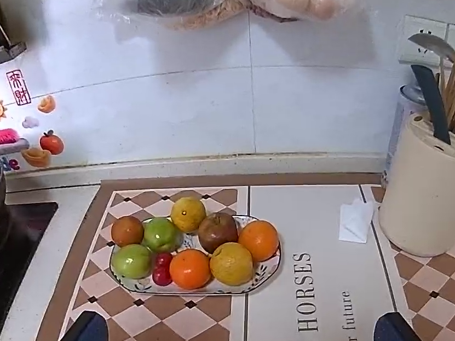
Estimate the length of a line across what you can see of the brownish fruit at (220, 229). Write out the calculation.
True size ≈ 6.1 cm
Edge pixels: (199, 239), (235, 222)
Size in pixels = √((235 - 199)² + (239 - 222)²) = 40 px
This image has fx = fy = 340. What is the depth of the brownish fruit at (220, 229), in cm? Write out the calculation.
Depth = focal length · true size / size in pixels = 340 · 6.1 / 40 = 51.9 cm
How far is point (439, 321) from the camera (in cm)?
43.3
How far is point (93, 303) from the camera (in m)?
0.498
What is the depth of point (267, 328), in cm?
45.7
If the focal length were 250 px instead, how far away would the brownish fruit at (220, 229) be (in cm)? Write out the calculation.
Depth = focal length · true size / size in pixels = 250 · 6.1 / 40 = 38.1 cm
